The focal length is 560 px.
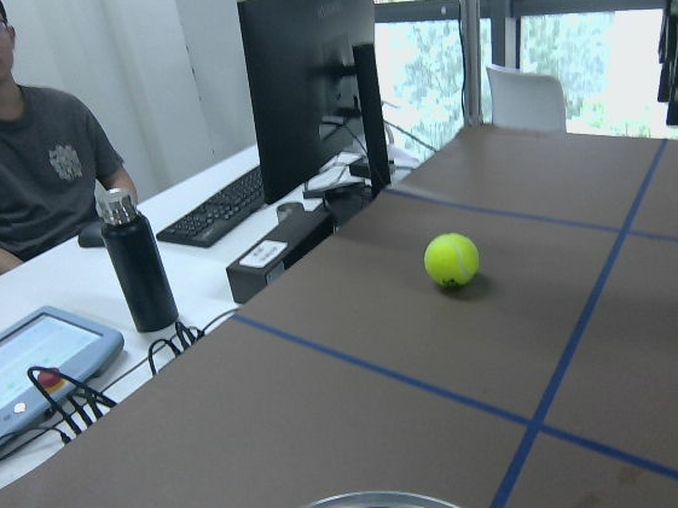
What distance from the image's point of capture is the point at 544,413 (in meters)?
0.527

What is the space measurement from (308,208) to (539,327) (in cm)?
60.3

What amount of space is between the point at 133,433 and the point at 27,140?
116.4cm

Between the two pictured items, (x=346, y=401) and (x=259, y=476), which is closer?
(x=259, y=476)

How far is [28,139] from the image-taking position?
144.9 cm

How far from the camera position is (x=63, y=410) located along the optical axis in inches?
26.22

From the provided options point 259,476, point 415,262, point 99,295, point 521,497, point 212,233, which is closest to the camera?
point 521,497

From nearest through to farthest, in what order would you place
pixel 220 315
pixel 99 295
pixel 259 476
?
pixel 259 476 < pixel 220 315 < pixel 99 295

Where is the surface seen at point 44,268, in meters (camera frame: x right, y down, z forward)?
(-0.603, 0.030, 1.149)

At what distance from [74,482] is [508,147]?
0.934m

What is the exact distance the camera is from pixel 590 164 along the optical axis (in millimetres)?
997

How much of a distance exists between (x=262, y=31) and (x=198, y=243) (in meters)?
0.460

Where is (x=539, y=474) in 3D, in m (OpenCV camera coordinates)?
(0.168, 0.185, 0.470)

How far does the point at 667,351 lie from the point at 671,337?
0.088 feet

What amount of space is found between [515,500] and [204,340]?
1.312ft

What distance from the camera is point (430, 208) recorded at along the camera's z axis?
0.931m

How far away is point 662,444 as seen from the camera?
1.576 feet

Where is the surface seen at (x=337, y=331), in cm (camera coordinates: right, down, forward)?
(-0.1, 9.3, 67.5)

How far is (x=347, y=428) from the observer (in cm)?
54.1

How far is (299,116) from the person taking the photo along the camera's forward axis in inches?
38.40

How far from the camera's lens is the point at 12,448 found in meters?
0.704

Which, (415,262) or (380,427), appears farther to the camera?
(415,262)

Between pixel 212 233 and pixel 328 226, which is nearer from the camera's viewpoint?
pixel 328 226
